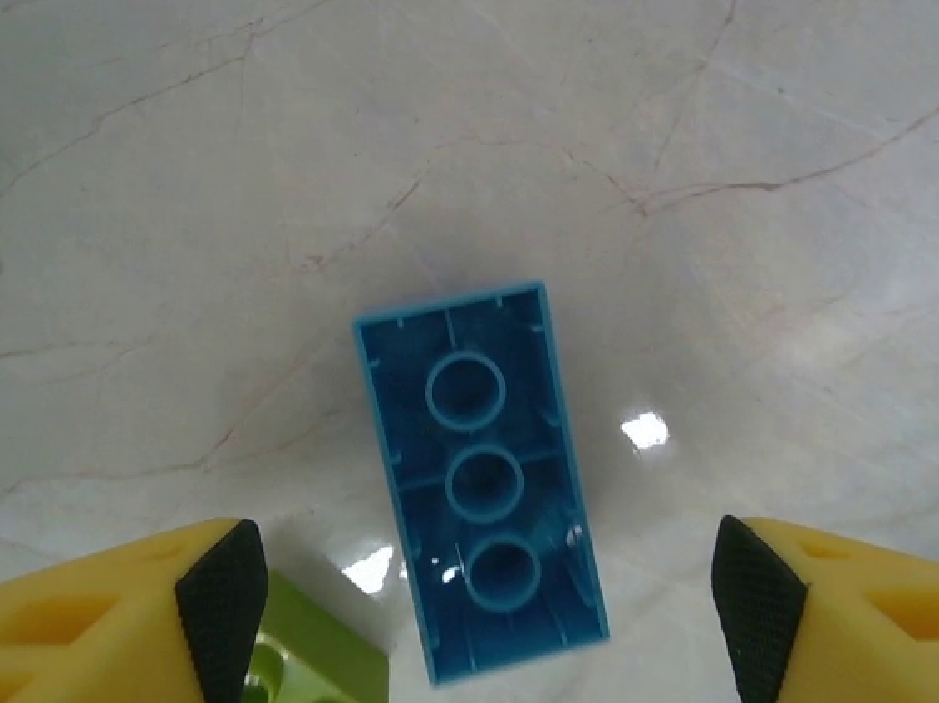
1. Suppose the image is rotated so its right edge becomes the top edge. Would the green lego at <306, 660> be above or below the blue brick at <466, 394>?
below
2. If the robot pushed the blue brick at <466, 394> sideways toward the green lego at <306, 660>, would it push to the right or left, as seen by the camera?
left
